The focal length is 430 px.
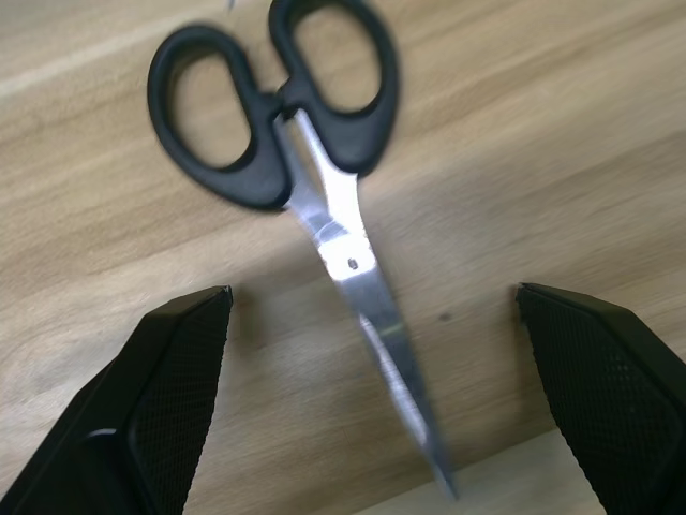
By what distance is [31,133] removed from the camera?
115mm

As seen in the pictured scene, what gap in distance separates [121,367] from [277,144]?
66mm

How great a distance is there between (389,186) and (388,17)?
0.152 feet

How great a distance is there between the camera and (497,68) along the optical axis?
0.113 metres

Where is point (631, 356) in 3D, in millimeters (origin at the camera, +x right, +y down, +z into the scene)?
(45, 15, 65)

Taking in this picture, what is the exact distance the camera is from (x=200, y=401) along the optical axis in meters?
0.082

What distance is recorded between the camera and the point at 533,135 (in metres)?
0.111

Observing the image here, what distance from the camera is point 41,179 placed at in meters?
0.114

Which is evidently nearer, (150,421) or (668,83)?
(150,421)

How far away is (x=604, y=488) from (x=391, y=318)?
0.177 feet

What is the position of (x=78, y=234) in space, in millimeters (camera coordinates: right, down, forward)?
(-71, -7, 112)

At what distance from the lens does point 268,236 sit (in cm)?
11.0

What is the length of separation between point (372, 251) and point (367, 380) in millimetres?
33

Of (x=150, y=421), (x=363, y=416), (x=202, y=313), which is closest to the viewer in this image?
(x=150, y=421)

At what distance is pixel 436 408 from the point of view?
10.7 cm

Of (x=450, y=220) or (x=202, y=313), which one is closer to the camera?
(x=202, y=313)

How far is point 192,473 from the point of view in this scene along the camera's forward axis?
0.077 meters

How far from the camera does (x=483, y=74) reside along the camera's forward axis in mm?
112

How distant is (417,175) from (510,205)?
0.084 feet

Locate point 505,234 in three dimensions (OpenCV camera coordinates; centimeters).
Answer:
(4.2, -0.7, 11.0)

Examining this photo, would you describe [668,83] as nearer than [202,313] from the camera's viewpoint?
No

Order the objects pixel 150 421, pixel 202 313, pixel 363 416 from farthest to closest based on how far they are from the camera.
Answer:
pixel 363 416 → pixel 202 313 → pixel 150 421

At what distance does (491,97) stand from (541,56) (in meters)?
0.018
